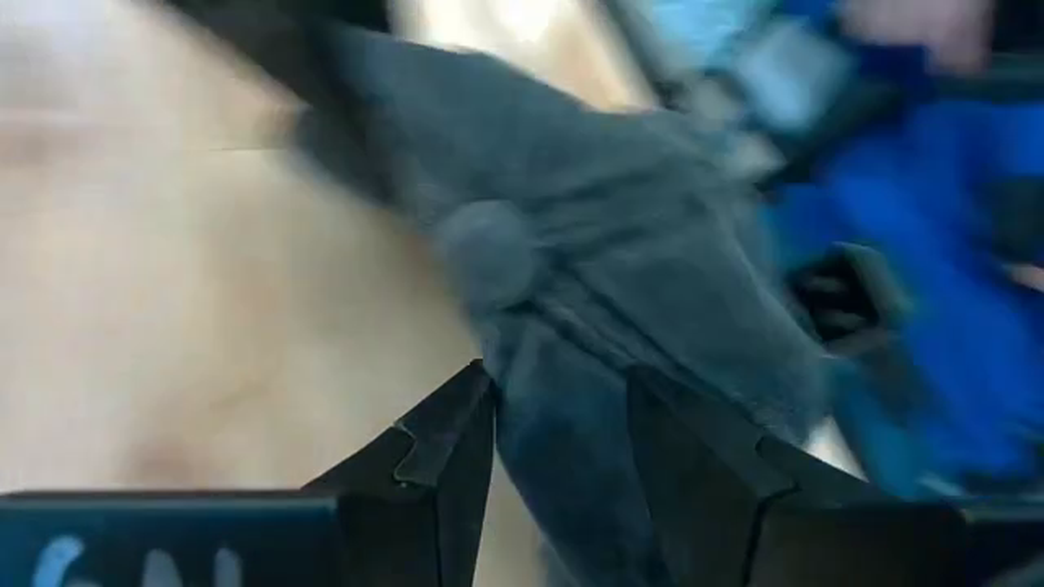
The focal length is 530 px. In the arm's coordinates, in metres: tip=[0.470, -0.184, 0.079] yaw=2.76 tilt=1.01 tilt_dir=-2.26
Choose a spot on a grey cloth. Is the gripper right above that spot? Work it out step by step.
Grey cloth: at (584, 217)
Going straight down, the gripper lands at: (574, 389)
Gap right in the image ≈ -0.009 m
Gap up in the image ≈ 0.027 m
Image right, in the arm's axes = (cos(yaw), sin(yaw)) = (cos(2.76), sin(2.76)) = (-0.928, 0.372)
Image up, in the arm's axes = (-sin(yaw), cos(yaw)) = (-0.372, -0.928)
Move = gap right × image right + gap up × image up = -0.009 × (-0.928, 0.372) + 0.027 × (-0.372, -0.928) = (-0.002, -0.028) m
Target = tip + move = (0.470, -0.184) + (-0.002, -0.028) = (0.468, -0.212) m
Length of the move = √((-0.002)² + (-0.028)²) = 0.028 m
Lined up (within 0.02 m)? 0.028 ≥ 0.02, so no
